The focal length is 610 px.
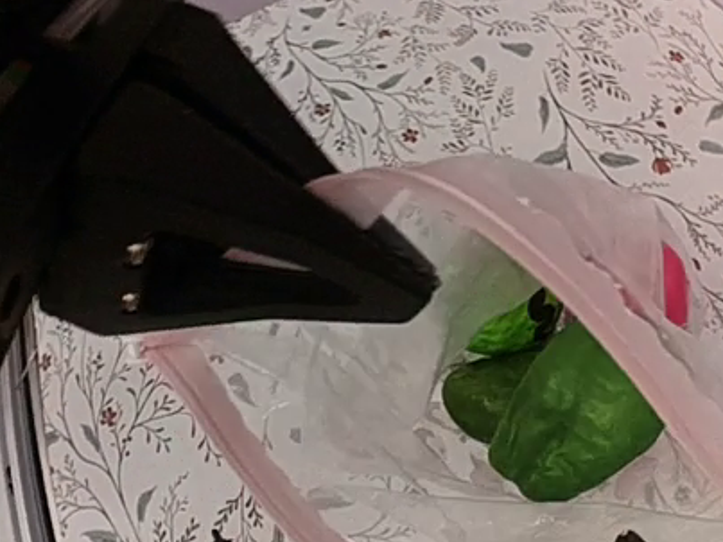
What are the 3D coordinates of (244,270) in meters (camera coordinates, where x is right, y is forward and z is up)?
(-0.026, 0.134, 0.000)

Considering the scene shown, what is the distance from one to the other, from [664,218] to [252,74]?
371 mm

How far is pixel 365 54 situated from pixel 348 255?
0.476 m

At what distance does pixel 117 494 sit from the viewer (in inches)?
15.89

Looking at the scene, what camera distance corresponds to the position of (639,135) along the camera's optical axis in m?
0.435

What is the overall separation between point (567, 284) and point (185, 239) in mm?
81

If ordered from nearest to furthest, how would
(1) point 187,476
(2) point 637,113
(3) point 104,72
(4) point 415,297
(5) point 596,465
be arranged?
(3) point 104,72 < (4) point 415,297 < (5) point 596,465 < (1) point 187,476 < (2) point 637,113

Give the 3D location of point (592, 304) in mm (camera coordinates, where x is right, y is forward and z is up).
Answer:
(39, 99, -6)

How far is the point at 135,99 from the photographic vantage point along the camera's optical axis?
96 mm

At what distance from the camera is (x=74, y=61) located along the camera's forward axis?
9.2 cm

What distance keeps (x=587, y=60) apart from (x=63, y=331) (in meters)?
0.511

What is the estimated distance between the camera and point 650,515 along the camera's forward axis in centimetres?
31.2

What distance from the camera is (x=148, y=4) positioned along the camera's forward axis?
0.103m

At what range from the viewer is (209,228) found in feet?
0.341

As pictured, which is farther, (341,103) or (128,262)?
(341,103)

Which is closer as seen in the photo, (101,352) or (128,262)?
(128,262)

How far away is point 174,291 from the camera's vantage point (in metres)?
0.130

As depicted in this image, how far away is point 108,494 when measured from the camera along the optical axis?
406 millimetres

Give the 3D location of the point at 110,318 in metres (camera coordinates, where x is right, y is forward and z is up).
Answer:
(-0.056, 0.128, -0.011)

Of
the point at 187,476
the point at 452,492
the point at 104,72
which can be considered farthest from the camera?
the point at 187,476

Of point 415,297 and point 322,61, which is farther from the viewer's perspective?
point 322,61

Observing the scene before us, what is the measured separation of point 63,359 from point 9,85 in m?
0.444
